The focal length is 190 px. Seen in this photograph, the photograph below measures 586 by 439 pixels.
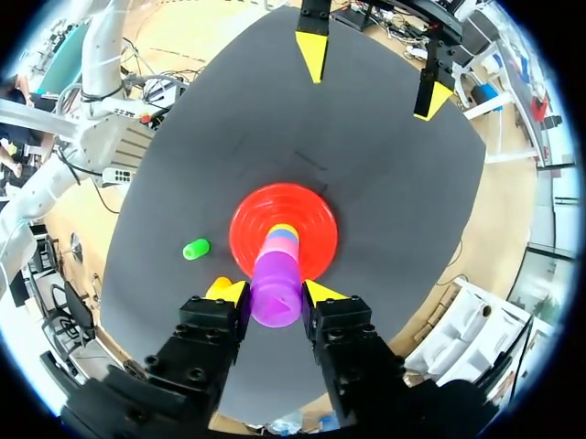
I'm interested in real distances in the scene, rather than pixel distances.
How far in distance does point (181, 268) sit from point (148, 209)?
0.459 feet

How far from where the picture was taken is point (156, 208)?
33.1 centimetres

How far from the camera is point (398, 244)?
301mm

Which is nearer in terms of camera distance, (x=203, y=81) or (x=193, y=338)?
(x=193, y=338)

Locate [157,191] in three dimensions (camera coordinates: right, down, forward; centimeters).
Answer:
(-25.1, -4.5, 32.8)

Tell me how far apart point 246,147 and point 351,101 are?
20.5 centimetres

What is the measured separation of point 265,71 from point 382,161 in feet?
0.895

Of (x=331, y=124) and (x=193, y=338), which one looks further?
(x=331, y=124)

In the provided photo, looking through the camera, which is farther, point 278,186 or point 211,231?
point 211,231

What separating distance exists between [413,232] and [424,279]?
0.109 metres

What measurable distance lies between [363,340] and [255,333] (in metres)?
0.338

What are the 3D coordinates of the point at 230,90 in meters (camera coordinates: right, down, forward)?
(-0.099, -0.236, 0.305)

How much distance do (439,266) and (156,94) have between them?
1.275 m

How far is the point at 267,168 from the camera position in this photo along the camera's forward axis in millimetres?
310

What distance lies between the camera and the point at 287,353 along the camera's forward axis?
1.083ft

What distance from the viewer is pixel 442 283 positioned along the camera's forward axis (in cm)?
102.1

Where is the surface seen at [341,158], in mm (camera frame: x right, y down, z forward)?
(98, -91, 300)

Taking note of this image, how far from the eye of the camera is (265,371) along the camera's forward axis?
33.8 centimetres

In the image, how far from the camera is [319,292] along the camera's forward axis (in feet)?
0.330

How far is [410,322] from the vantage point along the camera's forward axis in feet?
3.488

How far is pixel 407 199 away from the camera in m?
0.295
